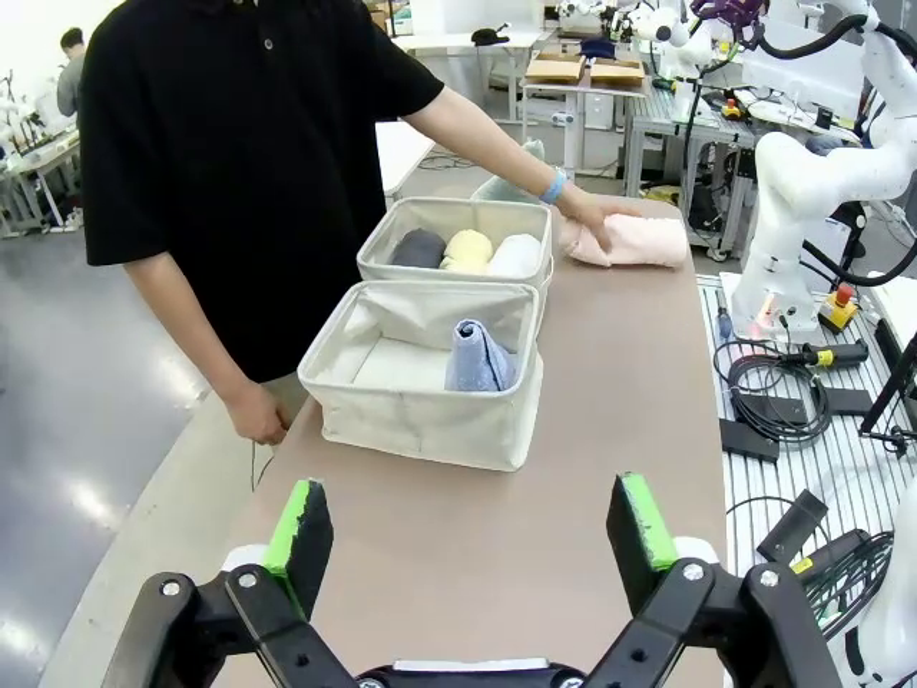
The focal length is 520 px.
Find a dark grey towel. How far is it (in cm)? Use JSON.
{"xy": [421, 250], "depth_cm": 89.0}
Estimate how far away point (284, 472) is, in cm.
65.6
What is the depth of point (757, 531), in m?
0.675
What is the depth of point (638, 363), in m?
0.756
